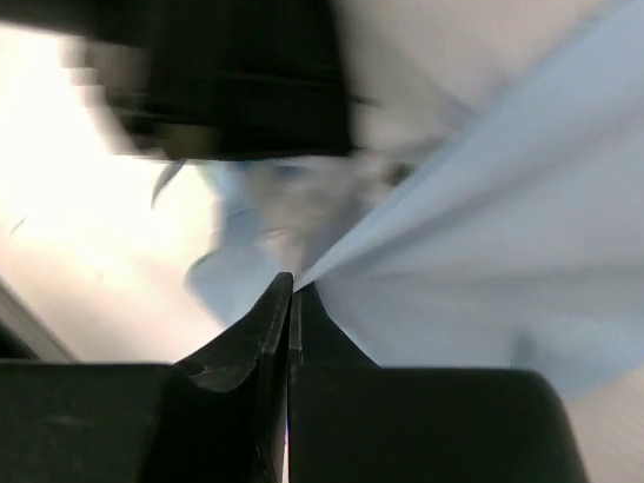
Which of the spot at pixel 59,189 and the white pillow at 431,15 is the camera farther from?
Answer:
The spot at pixel 59,189
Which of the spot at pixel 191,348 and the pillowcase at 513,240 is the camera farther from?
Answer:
The spot at pixel 191,348
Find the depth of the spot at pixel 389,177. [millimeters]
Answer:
265mm
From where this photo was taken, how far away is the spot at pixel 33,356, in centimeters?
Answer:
44.6cm
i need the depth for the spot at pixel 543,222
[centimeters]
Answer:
23.9cm
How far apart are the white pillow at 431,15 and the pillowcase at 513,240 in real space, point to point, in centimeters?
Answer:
13.9cm
